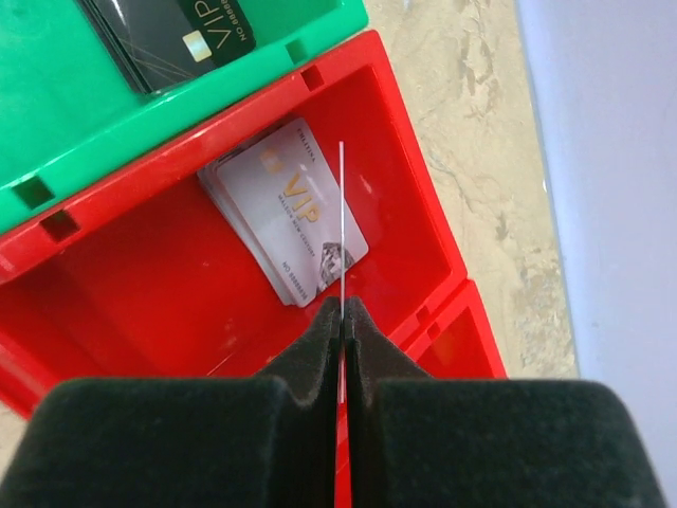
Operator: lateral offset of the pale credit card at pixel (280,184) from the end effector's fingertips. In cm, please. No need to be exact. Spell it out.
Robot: Left by three centimetres.
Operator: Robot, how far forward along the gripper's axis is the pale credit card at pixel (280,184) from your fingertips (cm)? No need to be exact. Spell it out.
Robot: Eight centimetres.
